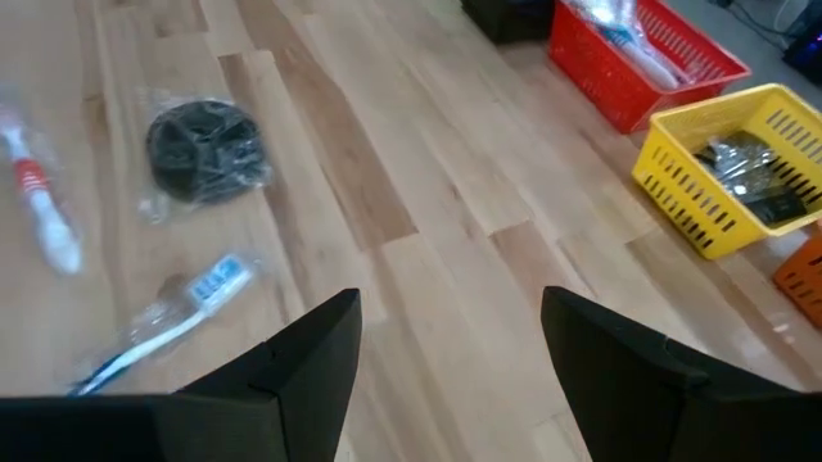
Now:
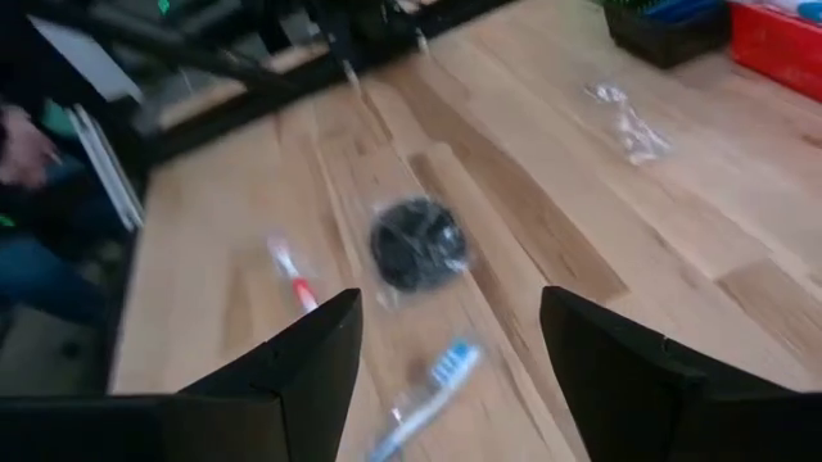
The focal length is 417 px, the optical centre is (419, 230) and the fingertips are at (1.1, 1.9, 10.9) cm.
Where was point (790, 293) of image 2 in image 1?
[540, 253]
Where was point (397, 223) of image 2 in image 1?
[187, 123]
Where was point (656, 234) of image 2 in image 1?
[453, 186]
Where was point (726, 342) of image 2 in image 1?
[485, 287]
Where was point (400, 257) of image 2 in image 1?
[180, 160]
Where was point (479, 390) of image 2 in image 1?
[243, 313]
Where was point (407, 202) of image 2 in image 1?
[206, 102]
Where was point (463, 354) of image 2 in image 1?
[232, 275]
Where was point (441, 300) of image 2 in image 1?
[220, 215]
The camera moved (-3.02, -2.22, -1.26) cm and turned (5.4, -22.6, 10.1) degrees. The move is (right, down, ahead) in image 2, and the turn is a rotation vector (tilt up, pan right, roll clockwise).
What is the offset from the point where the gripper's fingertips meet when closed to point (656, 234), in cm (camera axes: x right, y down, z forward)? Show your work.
In image 1: (453, 186)
Lens distortion: small
With the camera's turn undone = (453, 186) rotated by (-5.4, 22.6, -10.1) degrees = (626, 201)
Shift in y = 201 − 234 = -33 px
Pixels from centre = 201 − 230 = -29 px
Depth = (focal length × move down − pixels from centre × move ahead) ÷ shift = (417 × (-2.22) − (-29) × (-1.26)) ÷ (-33) = (-925.74 − 36.54) ÷ (-33) = -962.28 ÷ (-33) = 29.2 cm
Right of the camera ≈ 16.8 cm
Down from the camera ≈ 0.3 cm
From the fingertips = (right, down, depth) − fingertips = (16.8, 0.3, 29.2) − (1.1, 1.9, 10.9) = (15.7, -1.6, 18.3) cm
Is that point where the fingertips would close? no
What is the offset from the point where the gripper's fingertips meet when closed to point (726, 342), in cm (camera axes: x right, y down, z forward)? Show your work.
In image 1: (485, 287)
Lens distortion: small, but the point shifts too little to triangulate reliably
Estimated depth ≈ 23.9 cm
Right of the camera ≈ 17.8 cm
Down from the camera ≈ 6.5 cm
From the fingertips = (right, down, depth) − fingertips = (17.8, 6.5, 23.9) − (1.1, 1.9, 10.9) = (16.7, 4.6, 13.0) cm
Is that point where the fingertips would close? no
